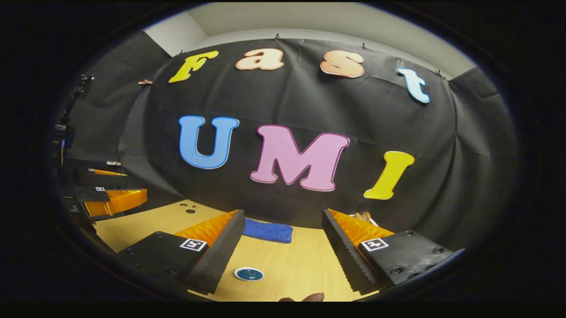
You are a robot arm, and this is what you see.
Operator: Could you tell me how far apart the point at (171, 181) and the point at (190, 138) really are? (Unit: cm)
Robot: 30.6 centimeters
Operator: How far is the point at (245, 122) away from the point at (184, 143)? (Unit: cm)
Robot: 34.8 centimeters
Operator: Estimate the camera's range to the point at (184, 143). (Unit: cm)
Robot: 62.4 centimeters
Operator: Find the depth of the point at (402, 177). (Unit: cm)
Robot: 54.8 centimeters
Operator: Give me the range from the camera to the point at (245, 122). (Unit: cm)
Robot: 60.9 centimeters
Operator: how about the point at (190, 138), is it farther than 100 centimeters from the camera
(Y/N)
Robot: N
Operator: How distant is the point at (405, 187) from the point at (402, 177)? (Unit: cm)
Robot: 8.1 centimeters
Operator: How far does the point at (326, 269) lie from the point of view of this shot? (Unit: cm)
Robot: 39.2 centimeters
